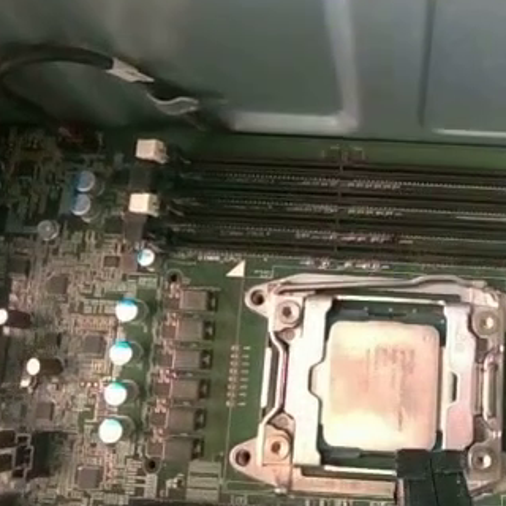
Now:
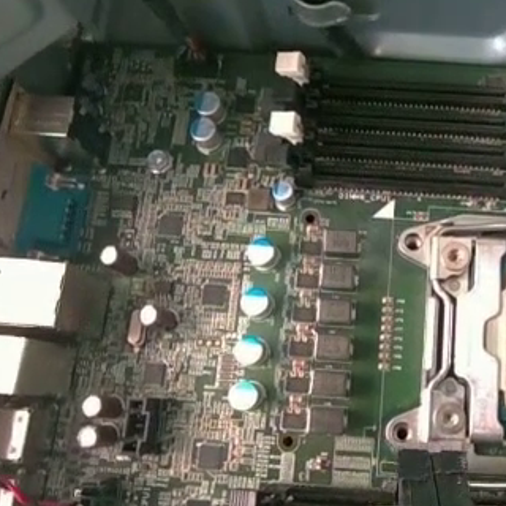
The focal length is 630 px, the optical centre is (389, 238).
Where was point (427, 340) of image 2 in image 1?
[264, 382]
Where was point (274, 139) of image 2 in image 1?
[136, 216]
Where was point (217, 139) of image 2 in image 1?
[95, 211]
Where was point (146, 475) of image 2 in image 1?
[37, 493]
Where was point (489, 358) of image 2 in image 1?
[312, 398]
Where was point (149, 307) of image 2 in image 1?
[34, 359]
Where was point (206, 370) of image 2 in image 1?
[86, 407]
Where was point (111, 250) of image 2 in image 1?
[2, 312]
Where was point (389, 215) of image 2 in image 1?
[240, 274]
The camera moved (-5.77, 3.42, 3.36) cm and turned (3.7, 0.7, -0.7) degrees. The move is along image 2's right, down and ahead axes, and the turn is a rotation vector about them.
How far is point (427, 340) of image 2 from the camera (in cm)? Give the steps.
In image 1: (264, 382)
Lens distortion: small
Corrected for the turn = (264, 382) rotated by (-3.7, -0.7, 0.7) degrees = (252, 424)
Disparity in x = 252 - 427 = -175 px
Pixels from centre = 252 - 389 = -137 px
Depth = (focal length * move right - pixels from centre * move ahead) / disparity = (630 * (-5.77) - (-137) * 3.36) / (-175) = (-3635.1 - (-460.32)) / (-175) = -3174.78 / (-175) = 18.1 cm
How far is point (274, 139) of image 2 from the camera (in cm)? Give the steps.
In image 1: (136, 216)
Lens distortion: small
Corrected for the turn = (136, 216) rotated by (-3.7, -0.7, 0.7) degrees = (127, 254)
Disparity in x = 127 - 274 = -147 px
Pixels from centre = 127 - 389 = -262 px
Depth = (focal length * move right - pixels from centre * move ahead) / disparity = (630 * (-5.77) - (-262) * 3.36) / (-147) = (-3635.1 - (-880.32)) / (-147) = -2754.78 / (-147) = 18.7 cm
